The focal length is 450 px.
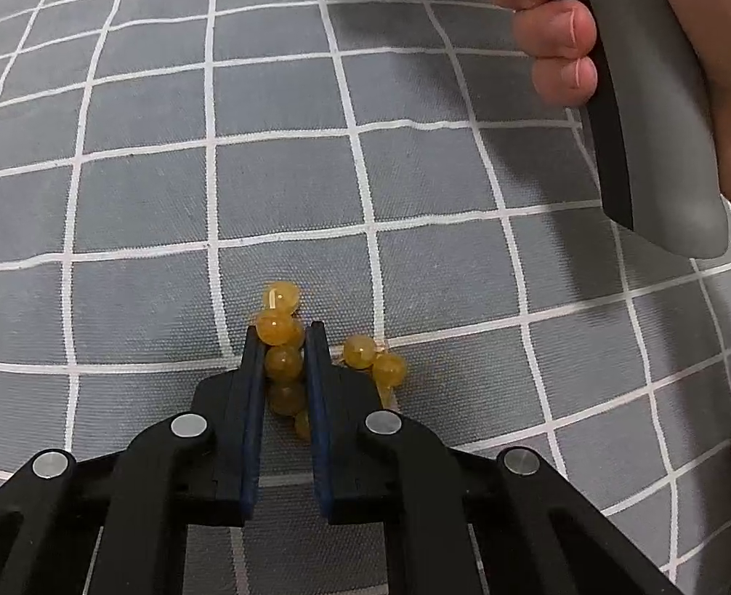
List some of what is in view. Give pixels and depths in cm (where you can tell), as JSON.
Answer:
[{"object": "grey checked bedspread", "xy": [140, 120], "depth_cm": 13.8}, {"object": "yellow bead bracelet", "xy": [282, 362]}]

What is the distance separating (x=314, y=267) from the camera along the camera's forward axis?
0.136 metres

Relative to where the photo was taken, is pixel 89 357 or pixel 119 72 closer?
pixel 89 357

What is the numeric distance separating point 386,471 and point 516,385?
0.077 m

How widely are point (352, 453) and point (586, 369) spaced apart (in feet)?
0.337

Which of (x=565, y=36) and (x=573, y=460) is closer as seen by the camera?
(x=565, y=36)

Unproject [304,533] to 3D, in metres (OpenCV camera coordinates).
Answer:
(-0.014, 0.067, 0.112)

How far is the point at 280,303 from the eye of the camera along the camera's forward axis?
12.0cm

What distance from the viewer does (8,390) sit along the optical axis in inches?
4.27

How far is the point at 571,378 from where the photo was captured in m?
0.140

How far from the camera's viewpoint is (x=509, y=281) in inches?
5.73

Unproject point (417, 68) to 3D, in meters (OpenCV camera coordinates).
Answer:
(0.024, -0.091, 0.163)

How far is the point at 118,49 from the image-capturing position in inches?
5.76

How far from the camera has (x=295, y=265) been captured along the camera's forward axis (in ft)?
0.442

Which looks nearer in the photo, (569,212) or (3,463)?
(3,463)

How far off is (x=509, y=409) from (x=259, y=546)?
8.4cm

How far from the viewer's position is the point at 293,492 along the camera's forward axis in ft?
0.379

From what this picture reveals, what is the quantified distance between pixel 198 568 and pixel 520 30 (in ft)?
0.600
